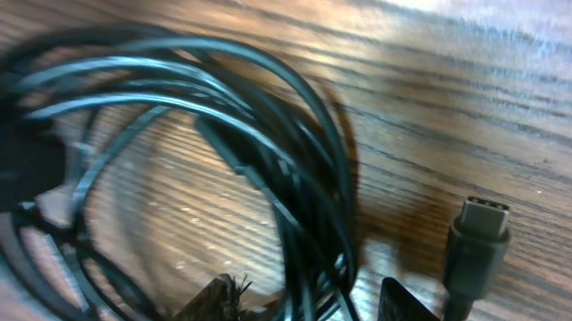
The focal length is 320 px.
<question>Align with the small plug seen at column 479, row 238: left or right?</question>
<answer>Confirmed: right.</answer>
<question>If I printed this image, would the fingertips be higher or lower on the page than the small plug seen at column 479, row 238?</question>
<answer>The fingertips are lower in the image.</answer>
